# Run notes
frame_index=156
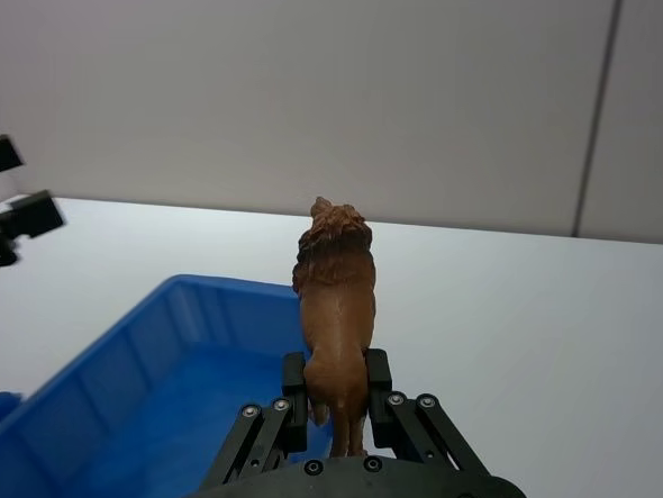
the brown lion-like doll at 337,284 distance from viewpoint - 0.169 meters
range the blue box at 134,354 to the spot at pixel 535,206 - 0.438 meters
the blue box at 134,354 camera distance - 0.341 meters
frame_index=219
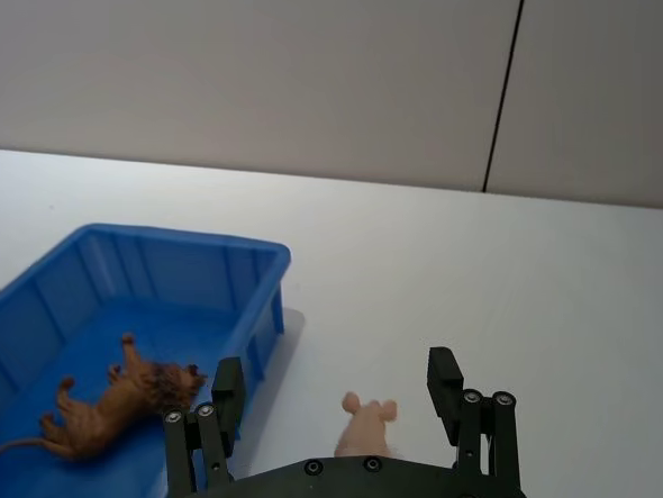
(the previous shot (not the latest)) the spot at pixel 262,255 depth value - 0.539 meters
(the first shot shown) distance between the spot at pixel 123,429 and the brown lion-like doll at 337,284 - 0.258 meters
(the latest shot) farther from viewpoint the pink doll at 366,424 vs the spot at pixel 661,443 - The spot at pixel 661,443
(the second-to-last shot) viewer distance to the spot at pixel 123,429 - 0.329 meters
